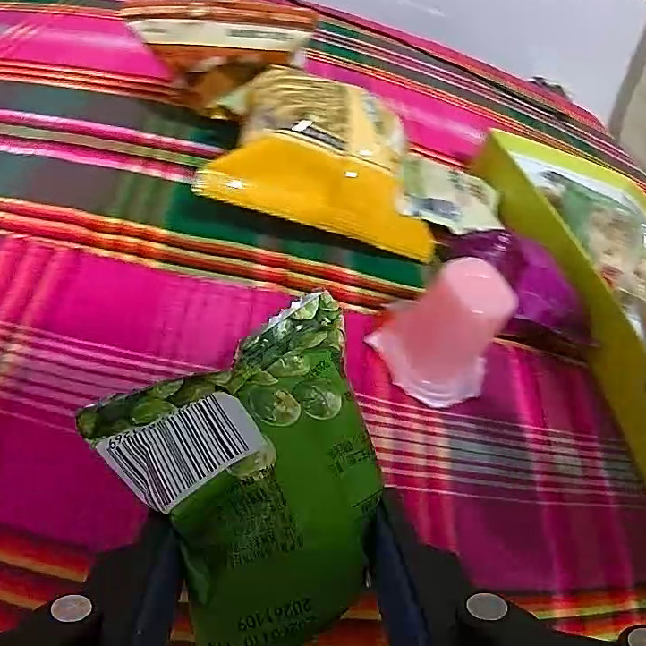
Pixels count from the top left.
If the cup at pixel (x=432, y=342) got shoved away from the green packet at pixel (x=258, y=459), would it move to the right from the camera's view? yes
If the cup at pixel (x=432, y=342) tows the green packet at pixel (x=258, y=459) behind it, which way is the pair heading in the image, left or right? right
